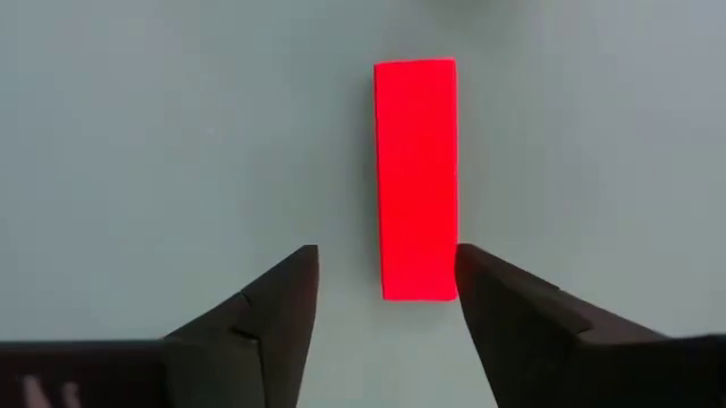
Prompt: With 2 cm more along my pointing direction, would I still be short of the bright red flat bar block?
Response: yes

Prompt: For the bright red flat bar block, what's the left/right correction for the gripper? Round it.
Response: 1 cm right.

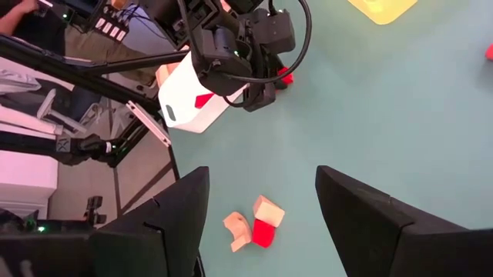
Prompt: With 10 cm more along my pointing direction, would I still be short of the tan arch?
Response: yes

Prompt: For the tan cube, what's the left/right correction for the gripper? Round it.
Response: 3 cm right.

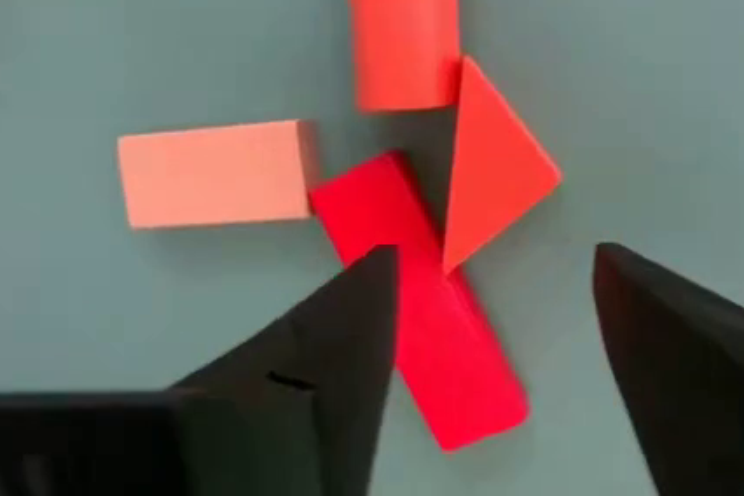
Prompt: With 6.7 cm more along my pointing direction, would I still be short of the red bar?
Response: no

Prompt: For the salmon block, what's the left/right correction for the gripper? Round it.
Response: 9 cm left.

